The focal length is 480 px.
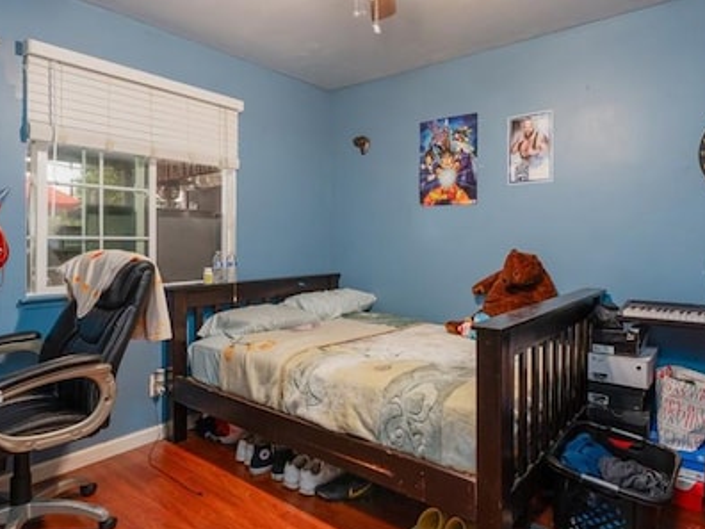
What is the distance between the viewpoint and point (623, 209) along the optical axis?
2482 mm

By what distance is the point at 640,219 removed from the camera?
2434 mm

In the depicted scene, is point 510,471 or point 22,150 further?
point 22,150

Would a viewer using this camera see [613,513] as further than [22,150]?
No

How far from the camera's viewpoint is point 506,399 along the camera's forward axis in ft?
5.02

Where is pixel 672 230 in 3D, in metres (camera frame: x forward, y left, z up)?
(2.34, -1.66, 0.18)

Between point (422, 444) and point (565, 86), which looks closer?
point (422, 444)

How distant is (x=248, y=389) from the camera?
242 centimetres

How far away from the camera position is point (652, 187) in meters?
2.38

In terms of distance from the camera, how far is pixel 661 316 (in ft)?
6.47

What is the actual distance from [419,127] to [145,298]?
7.02 feet

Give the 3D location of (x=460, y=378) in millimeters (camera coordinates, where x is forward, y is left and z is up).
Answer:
(1920, -442, -452)

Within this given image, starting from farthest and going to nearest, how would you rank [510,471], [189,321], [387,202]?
1. [387,202]
2. [189,321]
3. [510,471]

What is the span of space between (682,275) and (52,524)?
3065 millimetres

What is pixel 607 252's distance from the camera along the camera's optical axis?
8.37 ft

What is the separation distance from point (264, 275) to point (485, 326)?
7.21ft

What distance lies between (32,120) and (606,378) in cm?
296

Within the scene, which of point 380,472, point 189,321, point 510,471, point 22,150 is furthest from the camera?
point 189,321

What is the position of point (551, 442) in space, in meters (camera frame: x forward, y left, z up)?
(1.99, -0.84, -0.74)

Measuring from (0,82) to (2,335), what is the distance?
114 centimetres

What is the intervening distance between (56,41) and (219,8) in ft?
2.63

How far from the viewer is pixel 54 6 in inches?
93.4

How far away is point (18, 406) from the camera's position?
2005 millimetres
